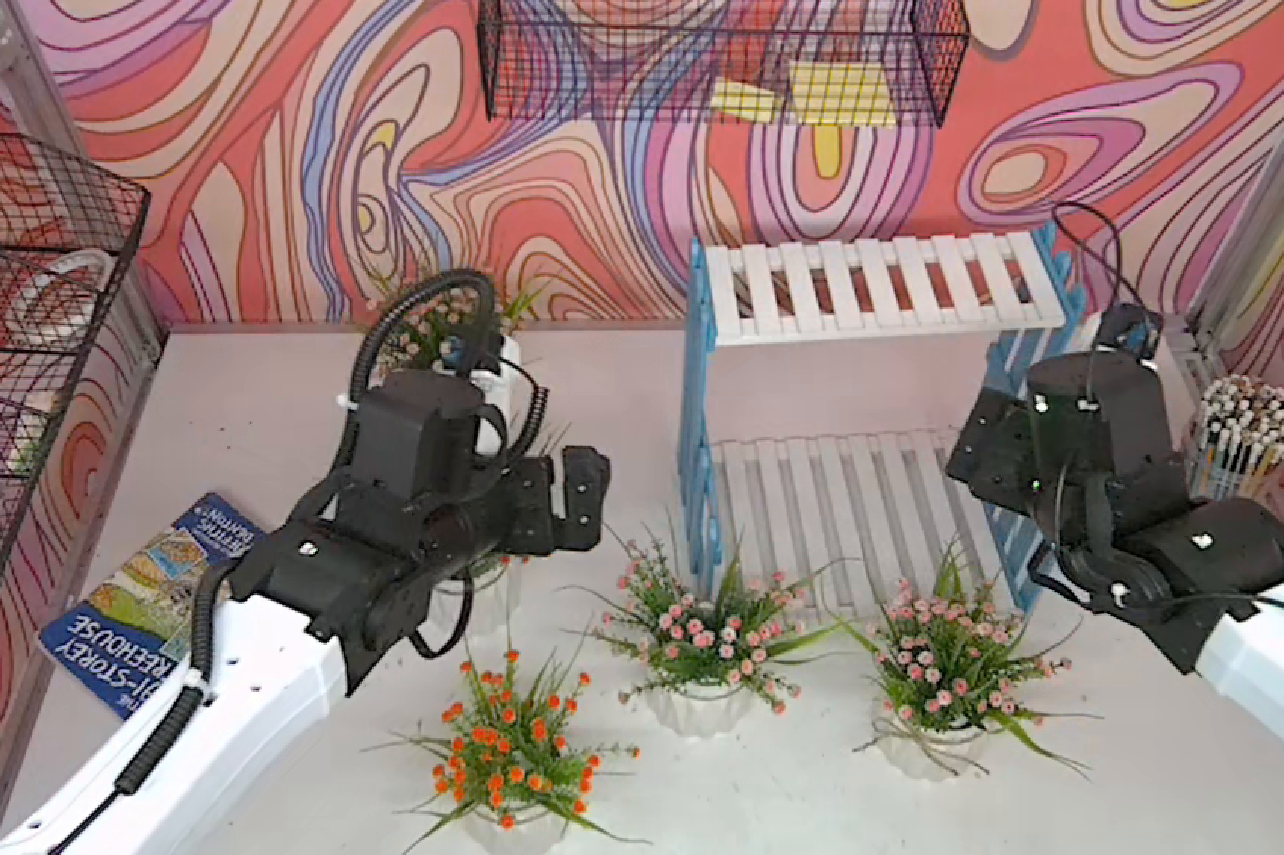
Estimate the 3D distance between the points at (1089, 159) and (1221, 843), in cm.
65.2
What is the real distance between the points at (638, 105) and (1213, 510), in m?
0.681
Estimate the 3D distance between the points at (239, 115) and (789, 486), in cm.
63.8
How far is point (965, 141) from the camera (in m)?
1.110
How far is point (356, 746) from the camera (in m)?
0.766
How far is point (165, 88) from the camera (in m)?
1.037
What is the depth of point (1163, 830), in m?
0.883
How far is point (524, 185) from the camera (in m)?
1.137
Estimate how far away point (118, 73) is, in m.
1.022
